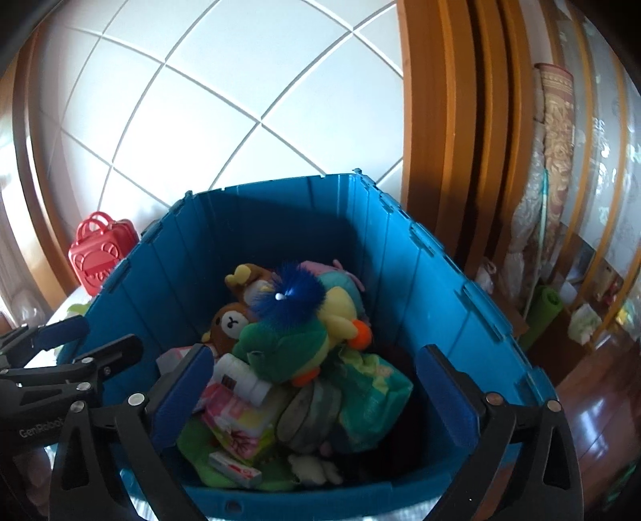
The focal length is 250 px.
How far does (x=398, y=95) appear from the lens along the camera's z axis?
0.592 meters

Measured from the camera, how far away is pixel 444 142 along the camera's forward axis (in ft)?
1.920

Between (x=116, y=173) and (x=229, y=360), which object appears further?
(x=116, y=173)

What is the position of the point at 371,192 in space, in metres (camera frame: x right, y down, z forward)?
(0.098, -0.143, 0.409)

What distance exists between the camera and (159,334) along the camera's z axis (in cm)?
30.5

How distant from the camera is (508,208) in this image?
671mm

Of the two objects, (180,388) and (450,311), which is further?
(450,311)

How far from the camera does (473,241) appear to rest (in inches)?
29.41

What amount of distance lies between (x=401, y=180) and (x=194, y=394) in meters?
0.847

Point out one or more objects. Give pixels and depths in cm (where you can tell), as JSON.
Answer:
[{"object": "red toy suitcase", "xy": [100, 251]}, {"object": "blue plastic bin", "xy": [433, 281], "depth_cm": 23.5}, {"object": "brown bear", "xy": [230, 323], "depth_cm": 36.1}, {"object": "white bottle", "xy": [240, 379], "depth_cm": 28.7}, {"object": "blue spiky brush", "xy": [293, 295]}, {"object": "green plush", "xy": [281, 345], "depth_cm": 26.2}]

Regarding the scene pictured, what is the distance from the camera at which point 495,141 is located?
53.2cm

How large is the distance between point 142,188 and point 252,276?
2.245 ft

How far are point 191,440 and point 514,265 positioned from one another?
1198 mm

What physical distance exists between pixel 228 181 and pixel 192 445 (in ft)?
2.404

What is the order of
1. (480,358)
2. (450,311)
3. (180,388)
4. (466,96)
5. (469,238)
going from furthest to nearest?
1. (469,238)
2. (466,96)
3. (450,311)
4. (480,358)
5. (180,388)

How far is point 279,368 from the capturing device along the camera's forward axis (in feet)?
0.878

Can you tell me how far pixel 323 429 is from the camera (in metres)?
0.256

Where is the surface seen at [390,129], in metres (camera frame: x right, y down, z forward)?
(0.235, -0.457, 0.661)
